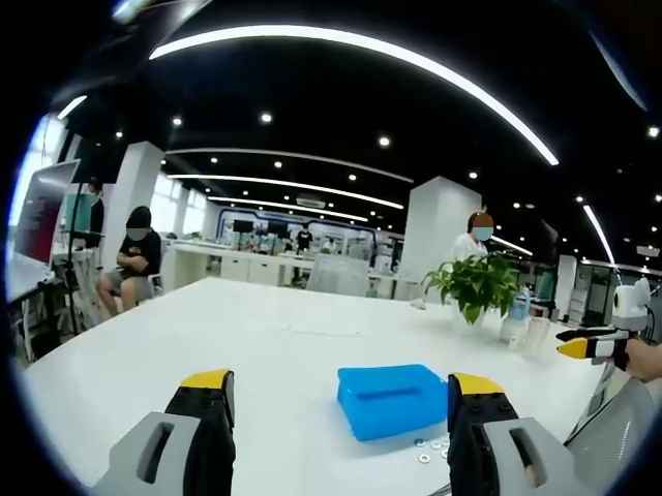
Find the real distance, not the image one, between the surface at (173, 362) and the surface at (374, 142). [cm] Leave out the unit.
329.0
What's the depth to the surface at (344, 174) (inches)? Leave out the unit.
162.7
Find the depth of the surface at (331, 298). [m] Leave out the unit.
1.088
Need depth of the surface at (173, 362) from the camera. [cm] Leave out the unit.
27.5
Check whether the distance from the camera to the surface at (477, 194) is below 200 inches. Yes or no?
yes
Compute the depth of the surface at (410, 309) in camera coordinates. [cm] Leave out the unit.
108.9
